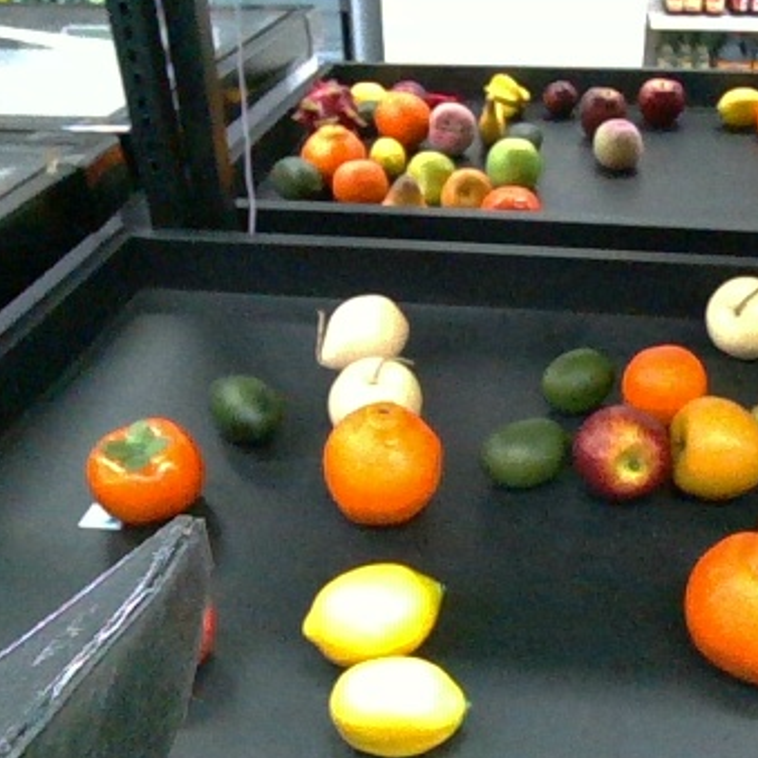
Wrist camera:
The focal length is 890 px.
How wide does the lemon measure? 6.1 centimetres or so.
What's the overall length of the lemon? It comes to about 9.7 centimetres.
